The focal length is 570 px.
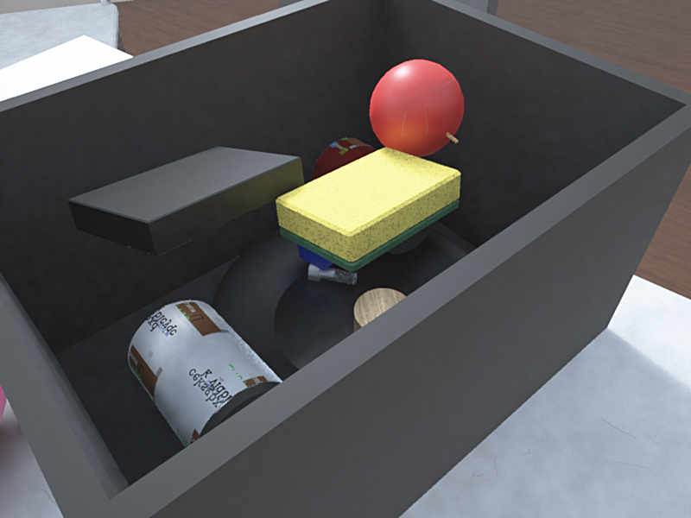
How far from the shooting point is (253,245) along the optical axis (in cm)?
55.2

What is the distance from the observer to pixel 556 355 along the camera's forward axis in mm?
437

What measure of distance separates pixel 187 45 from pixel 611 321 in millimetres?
421

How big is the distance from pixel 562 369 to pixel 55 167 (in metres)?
0.420

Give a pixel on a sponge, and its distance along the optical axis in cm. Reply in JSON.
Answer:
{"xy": [368, 206], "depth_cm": 34.4}

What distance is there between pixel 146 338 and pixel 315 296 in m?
0.171

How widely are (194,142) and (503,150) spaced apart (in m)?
0.257

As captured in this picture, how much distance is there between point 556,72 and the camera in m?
0.411

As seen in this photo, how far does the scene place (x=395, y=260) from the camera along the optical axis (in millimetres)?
556

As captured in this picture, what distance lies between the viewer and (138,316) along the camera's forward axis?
1.704ft

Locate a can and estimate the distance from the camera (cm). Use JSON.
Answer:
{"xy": [196, 368], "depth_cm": 37.1}

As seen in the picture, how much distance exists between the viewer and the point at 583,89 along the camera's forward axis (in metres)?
0.401

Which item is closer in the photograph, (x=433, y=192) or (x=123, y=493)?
(x=123, y=493)

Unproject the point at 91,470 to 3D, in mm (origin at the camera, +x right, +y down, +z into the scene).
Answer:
(-86, 72, 194)

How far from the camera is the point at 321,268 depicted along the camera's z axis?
52.2cm

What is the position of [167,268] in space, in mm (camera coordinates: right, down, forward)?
(-162, 9, 519)

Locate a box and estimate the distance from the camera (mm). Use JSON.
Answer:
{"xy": [185, 198], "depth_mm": 320}

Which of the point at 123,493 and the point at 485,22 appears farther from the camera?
the point at 485,22

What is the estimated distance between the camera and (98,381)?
0.472 meters

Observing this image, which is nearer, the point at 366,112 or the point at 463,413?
the point at 463,413

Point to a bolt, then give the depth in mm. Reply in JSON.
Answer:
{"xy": [331, 274], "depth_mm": 529}
